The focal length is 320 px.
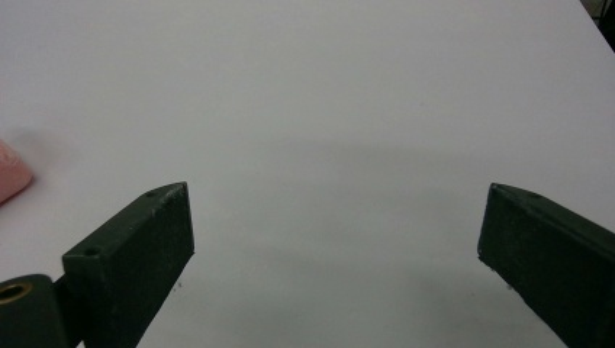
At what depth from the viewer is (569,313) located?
0.213 ft

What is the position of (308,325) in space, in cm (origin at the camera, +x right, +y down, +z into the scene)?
(0.0, 5.0, 10.4)

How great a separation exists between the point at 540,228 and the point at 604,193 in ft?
0.29

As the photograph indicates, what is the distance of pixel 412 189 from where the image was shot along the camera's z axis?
0.444ft

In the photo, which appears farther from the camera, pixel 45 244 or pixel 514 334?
pixel 45 244

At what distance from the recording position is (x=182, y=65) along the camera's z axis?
21.8 centimetres

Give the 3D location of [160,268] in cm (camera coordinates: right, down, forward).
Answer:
(-3.3, 2.2, 7.1)

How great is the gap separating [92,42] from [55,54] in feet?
0.09

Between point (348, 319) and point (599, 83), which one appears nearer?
point (348, 319)

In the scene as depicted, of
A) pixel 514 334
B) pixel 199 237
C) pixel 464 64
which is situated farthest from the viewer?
pixel 464 64

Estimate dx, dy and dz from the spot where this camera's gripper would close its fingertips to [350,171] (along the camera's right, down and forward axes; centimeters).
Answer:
(1.1, -0.7, 3.2)

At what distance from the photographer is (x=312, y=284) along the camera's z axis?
0.11 meters

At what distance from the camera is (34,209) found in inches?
5.76

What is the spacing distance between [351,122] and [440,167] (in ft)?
0.16

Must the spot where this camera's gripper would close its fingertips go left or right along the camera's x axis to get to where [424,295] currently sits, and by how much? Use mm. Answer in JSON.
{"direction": "right", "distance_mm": 31}

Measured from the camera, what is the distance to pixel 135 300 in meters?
0.06

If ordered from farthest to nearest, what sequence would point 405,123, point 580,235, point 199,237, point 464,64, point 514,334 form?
point 464,64 > point 405,123 > point 199,237 > point 514,334 > point 580,235

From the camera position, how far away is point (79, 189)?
15.2 cm

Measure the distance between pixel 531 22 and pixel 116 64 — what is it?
295 millimetres

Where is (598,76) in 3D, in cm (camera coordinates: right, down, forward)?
(16.1, -5.4, 17.4)

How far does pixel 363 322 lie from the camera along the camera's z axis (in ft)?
0.34

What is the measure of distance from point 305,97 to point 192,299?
12.0cm

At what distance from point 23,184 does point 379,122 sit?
17.8 centimetres

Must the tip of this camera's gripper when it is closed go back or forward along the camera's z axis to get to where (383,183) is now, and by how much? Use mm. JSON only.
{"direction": "forward", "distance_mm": 27}

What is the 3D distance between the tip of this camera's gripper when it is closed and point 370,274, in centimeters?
3.3

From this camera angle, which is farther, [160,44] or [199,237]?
[160,44]

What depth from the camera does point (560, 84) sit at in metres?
0.17
